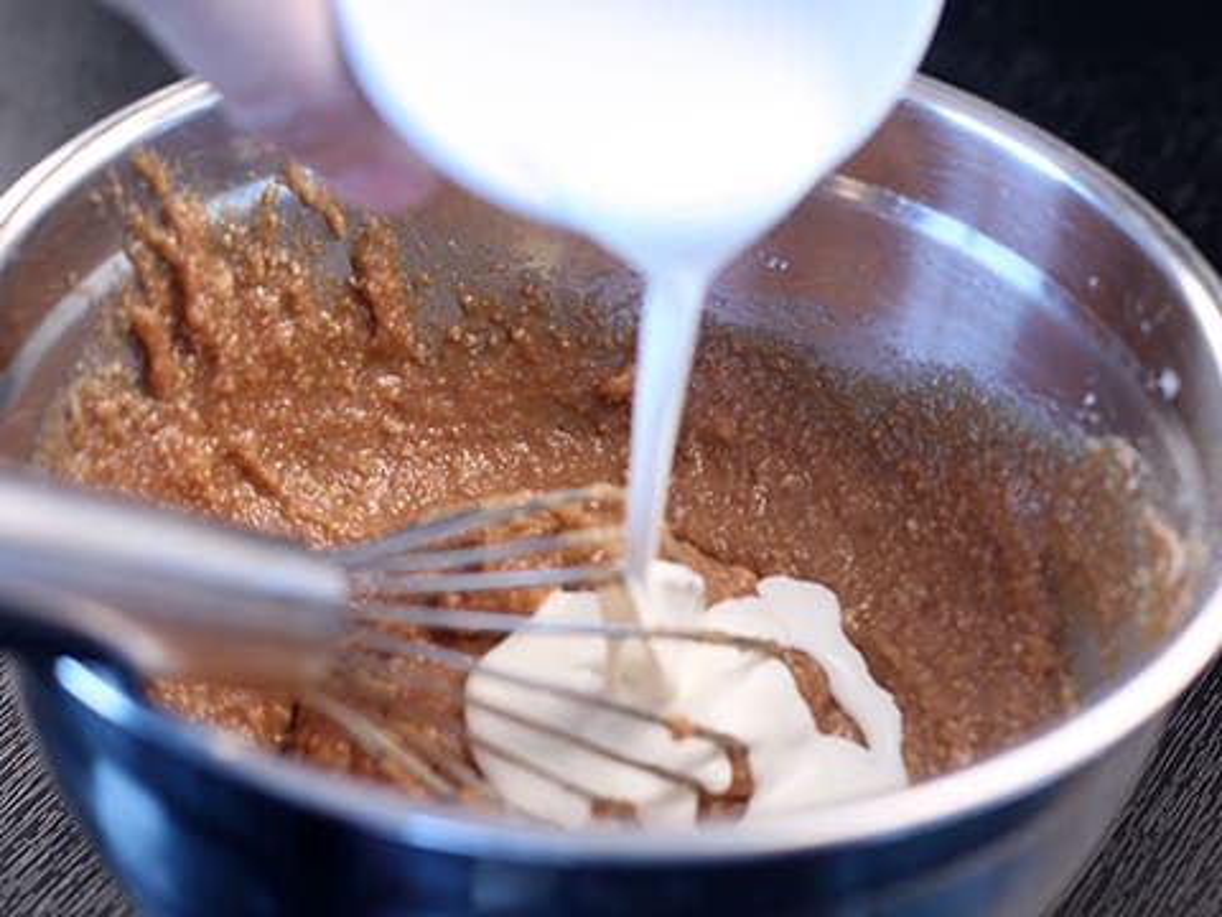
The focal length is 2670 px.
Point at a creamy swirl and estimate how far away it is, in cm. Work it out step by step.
Location: (686, 696)
Opposite edges: (467, 711), (889, 701)
Span in pixels = √((889 − 467)² + (711 − 701)²) = 422 px
True span ≈ 7.5 cm
Depth = focal length × true span / span in pixels = 2670 × 7.5 / 422 = 47.5 cm
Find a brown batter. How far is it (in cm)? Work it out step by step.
Location: (551, 413)
Opposite edges: (92, 368), (1146, 597)
Span in pixels = √((1146 − 92)² + (597 − 368)²) = 1079 px
True span ≈ 20.5 cm
Depth = focal length × true span / span in pixels = 2670 × 20.5 / 1079 = 50.7 cm
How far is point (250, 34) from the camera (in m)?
0.412
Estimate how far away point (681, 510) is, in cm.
52.4
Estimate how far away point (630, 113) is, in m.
0.410
